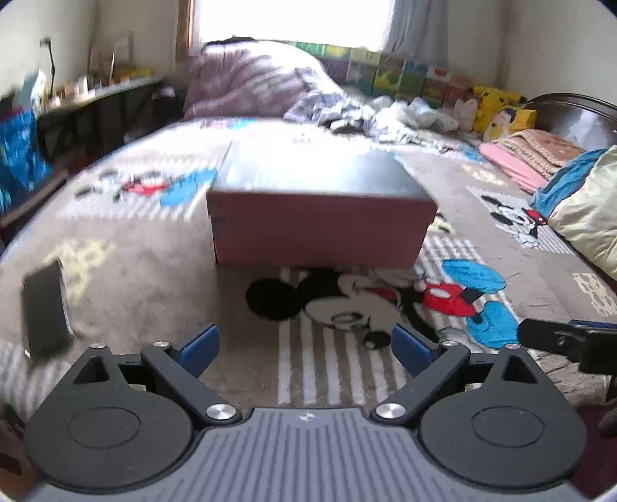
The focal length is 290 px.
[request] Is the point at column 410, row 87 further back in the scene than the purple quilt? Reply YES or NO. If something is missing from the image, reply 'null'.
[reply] YES
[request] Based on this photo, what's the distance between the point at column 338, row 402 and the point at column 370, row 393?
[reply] 32 millimetres
